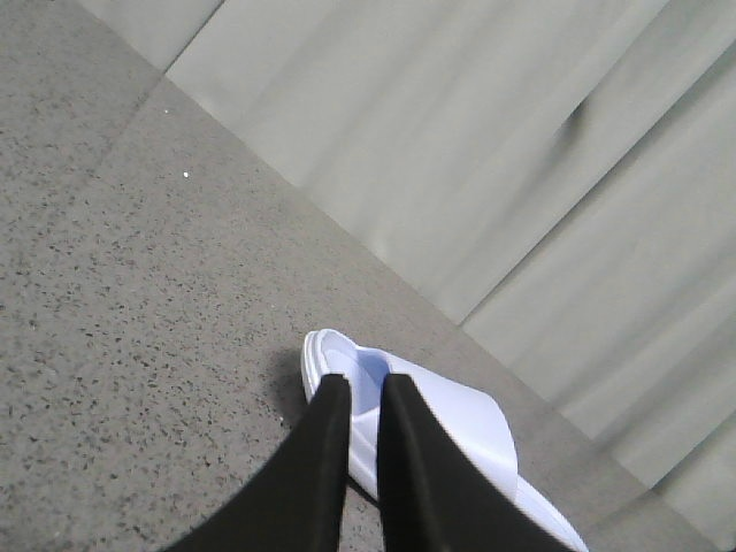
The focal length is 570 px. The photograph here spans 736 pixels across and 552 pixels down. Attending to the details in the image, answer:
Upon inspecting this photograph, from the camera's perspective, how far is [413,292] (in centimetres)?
66.2

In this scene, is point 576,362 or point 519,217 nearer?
point 519,217

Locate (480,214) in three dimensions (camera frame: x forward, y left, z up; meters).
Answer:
(0.653, -0.128, 0.045)

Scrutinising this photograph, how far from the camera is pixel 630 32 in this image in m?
0.593

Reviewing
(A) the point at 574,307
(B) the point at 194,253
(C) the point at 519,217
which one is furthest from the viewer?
(A) the point at 574,307

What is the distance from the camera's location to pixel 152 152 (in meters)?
0.418

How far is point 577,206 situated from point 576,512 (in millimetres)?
326

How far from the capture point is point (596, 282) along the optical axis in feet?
2.276

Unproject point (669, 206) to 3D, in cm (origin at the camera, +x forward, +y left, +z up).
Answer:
(66.5, -35.0, 5.4)

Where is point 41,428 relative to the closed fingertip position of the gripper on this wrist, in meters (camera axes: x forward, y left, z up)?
(0.068, 0.105, -0.023)

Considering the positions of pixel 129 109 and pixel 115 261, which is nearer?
pixel 115 261

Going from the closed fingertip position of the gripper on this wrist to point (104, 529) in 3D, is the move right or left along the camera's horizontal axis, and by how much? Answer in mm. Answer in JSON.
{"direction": "left", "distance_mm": 80}

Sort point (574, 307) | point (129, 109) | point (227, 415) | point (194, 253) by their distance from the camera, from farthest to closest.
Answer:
point (574, 307) > point (129, 109) > point (194, 253) > point (227, 415)

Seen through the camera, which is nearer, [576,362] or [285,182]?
[285,182]

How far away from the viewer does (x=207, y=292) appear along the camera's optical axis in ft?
1.062

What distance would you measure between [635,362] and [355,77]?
19.85 inches

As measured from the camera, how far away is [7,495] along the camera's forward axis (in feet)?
0.528

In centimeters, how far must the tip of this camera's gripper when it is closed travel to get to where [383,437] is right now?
1.5

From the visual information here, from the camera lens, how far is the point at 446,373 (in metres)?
0.527

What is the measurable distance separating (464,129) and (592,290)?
0.260 meters

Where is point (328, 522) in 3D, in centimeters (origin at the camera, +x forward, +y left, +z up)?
(6.6, 0.5, -3.1)

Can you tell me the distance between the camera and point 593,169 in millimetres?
643

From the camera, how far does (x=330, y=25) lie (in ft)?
1.885

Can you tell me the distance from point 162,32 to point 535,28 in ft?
1.238

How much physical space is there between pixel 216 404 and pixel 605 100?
1.760 ft

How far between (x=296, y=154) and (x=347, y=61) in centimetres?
11.2

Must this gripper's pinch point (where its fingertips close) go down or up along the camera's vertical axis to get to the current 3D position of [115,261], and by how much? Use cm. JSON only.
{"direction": "up", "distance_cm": 2.9}
